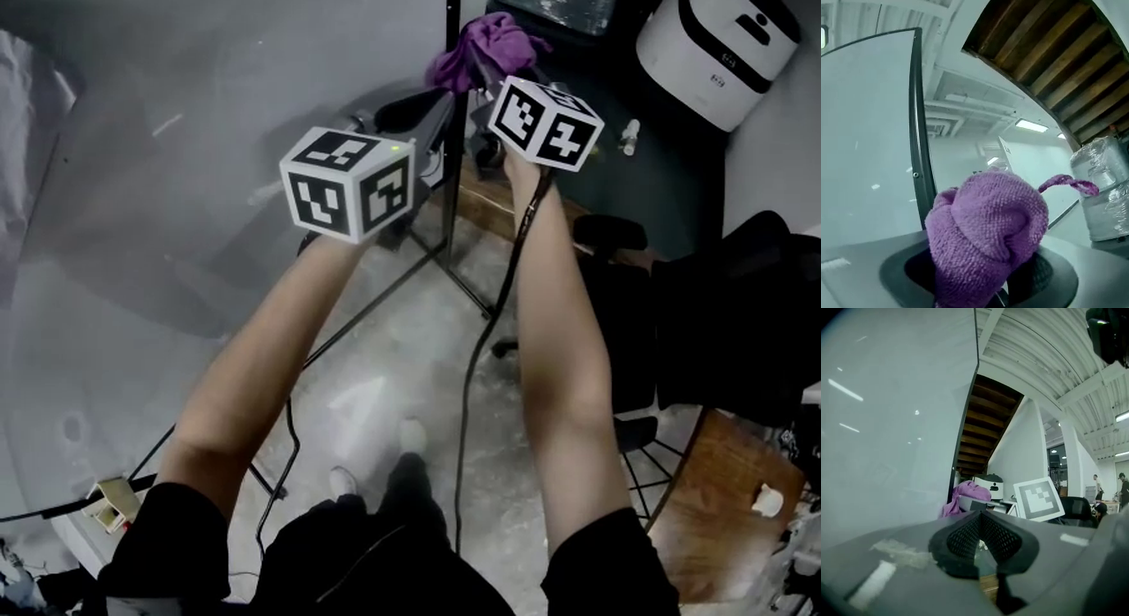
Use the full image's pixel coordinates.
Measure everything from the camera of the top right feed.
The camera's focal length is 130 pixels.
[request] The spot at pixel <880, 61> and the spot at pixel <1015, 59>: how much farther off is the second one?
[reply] That's about 3.5 feet.
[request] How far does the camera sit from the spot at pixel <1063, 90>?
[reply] 4.4 feet.
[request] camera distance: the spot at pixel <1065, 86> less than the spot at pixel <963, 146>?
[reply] yes
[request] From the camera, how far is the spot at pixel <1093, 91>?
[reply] Approximately 4.0 feet.
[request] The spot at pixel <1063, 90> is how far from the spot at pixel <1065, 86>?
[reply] Best guess: 0.2 feet.
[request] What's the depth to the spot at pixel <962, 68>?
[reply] 4.6 feet or so.
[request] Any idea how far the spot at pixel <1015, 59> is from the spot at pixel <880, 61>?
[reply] 5.0 feet or so.
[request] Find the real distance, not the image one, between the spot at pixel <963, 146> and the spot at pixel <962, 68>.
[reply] That's roughly 4.3 feet.
